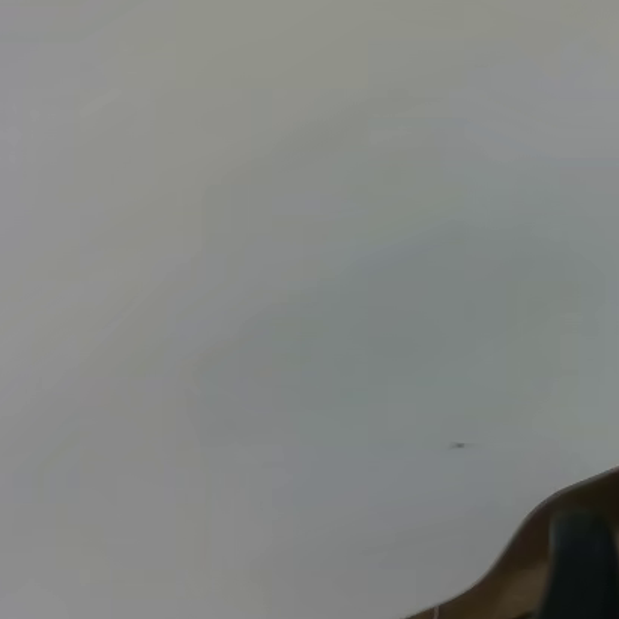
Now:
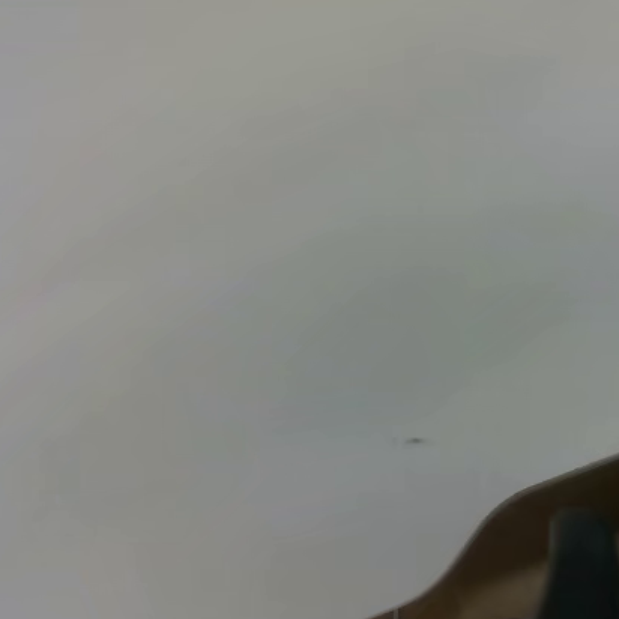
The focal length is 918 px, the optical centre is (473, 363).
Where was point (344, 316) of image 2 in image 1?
[386, 327]
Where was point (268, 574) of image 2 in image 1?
[322, 572]
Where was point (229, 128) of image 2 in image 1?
[273, 150]
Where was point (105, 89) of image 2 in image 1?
[156, 116]
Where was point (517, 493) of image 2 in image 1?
[552, 493]
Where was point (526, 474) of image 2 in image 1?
[560, 474]
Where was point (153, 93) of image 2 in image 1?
[201, 119]
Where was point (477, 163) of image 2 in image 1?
[507, 177]
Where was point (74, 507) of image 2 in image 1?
[142, 512]
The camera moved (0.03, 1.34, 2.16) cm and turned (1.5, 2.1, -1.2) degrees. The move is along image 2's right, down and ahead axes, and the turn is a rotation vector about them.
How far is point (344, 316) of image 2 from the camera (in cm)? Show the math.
In image 1: (386, 327)
Lens distortion: small
With the camera's turn undone = (386, 327) rotated by (-1.5, -2.1, 1.2) degrees = (353, 349)
Disparity in y = 349 - 316 = 33 px
Pixels from centre = 349 - 363 = -14 px
Depth = (focal length * move down - pixels from centre * move ahead) / disparity = (918 * 1.34 - (-14) * 2.16) / 33 = (1230.12 - (-30.24)) / 33 = 1260.36 / 33 = 38.2 cm
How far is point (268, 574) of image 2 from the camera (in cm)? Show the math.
In image 1: (322, 572)
Lens distortion: small
With the camera's turn undone = (322, 572) rotated by (-1.5, -2.1, 1.2) degrees = (281, 595)
Disparity in y = 595 - 574 = 21 px
Pixels from centre = 595 - 363 = 232 px
Depth = (focal length * move down - pixels from centre * move ahead) / disparity = (918 * 1.34 - 232 * 2.16) / 21 = (1230.12 - 501.12) / 21 = 729 / 21 = 34.7 cm
